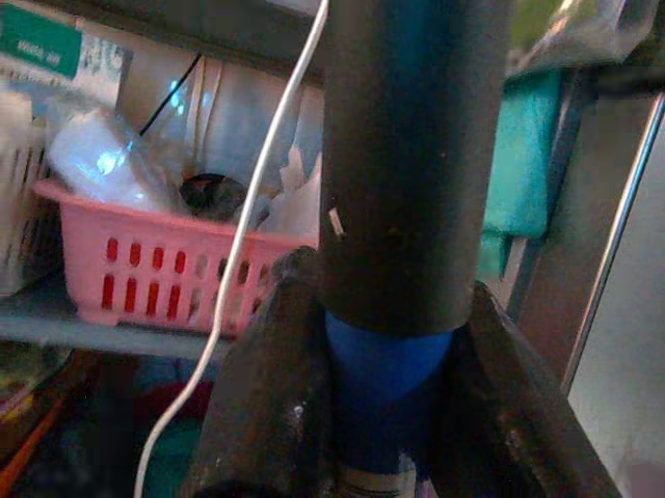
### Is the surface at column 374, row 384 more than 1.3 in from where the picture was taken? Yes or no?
yes

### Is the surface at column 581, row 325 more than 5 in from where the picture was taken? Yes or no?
yes

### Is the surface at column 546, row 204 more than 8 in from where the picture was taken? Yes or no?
yes

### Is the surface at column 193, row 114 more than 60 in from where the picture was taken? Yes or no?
no

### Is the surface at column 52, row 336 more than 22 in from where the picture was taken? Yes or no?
no

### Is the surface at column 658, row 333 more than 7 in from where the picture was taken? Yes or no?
yes

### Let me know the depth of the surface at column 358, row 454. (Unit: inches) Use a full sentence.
The photo places the surface at column 358, row 454 at a depth of 2.6 in.

